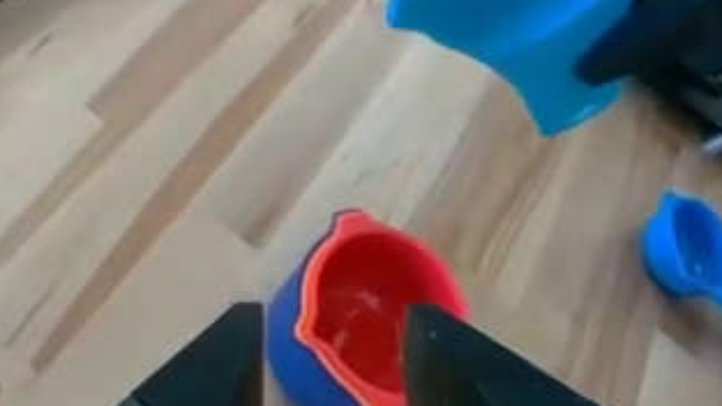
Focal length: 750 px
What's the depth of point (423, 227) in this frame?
about 0.432 metres
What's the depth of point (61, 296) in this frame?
about 0.314 metres
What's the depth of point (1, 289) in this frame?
about 0.303 metres
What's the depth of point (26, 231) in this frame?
about 0.320 metres
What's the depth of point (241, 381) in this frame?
about 0.079 metres
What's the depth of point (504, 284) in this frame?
about 0.440 metres
